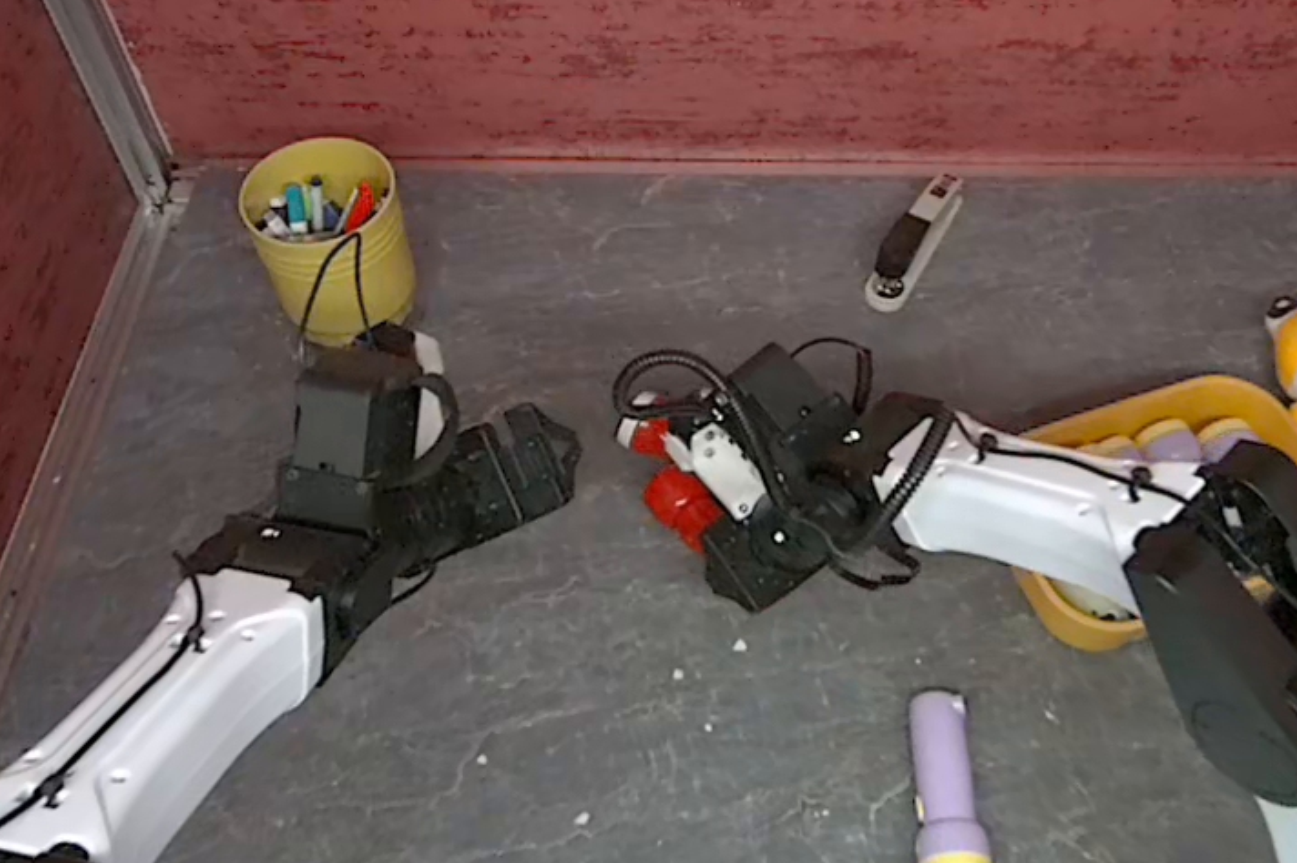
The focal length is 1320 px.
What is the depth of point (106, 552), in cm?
98.1
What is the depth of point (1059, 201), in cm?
121.6
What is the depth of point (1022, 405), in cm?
105.5
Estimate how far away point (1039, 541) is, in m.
0.622
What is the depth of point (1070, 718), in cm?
90.8
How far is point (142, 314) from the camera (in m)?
1.147
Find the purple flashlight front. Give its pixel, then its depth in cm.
(953, 851), 82.0 cm
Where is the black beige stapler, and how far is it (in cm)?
(909, 244), 111.6 cm
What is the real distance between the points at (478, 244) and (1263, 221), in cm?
71.4
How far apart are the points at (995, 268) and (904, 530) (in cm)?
50.5
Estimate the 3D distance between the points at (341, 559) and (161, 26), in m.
0.703
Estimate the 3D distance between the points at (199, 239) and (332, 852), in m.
0.572
